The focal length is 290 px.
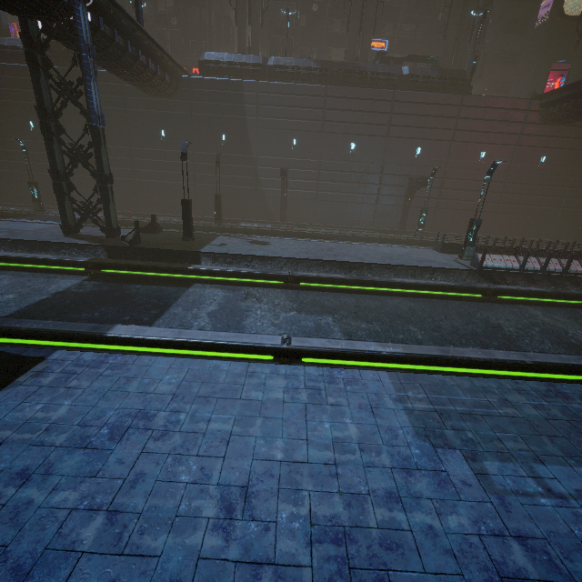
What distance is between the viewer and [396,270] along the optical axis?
16000mm

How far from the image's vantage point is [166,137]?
27.3 m

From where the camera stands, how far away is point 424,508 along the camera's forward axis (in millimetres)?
3844

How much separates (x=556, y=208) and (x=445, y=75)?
17.0 m

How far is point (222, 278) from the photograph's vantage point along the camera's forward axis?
1459 centimetres

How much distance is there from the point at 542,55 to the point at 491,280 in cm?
3539

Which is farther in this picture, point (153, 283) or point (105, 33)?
point (105, 33)

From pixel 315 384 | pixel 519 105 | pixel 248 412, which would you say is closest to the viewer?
pixel 248 412

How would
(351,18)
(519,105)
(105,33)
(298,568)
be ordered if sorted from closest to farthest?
(298,568), (105,33), (519,105), (351,18)

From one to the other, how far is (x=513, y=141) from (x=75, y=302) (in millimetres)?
35611

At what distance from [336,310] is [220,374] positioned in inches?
281

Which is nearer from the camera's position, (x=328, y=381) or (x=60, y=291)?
(x=328, y=381)

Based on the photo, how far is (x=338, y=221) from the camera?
29.7 meters

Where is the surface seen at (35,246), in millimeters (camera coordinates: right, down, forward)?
(-13999, -2412, 15914)

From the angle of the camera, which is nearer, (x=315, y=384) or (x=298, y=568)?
(x=298, y=568)

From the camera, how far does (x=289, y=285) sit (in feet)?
47.6

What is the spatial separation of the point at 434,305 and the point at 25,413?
14.3 meters

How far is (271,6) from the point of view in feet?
103

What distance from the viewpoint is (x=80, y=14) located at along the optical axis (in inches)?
543

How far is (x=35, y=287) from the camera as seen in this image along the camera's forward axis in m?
12.6

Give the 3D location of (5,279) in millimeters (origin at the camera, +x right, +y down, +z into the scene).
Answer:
(-12989, -518, 13258)

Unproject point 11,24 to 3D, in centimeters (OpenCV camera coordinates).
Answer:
(-5546, -5294, 5772)

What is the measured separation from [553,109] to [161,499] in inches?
1422
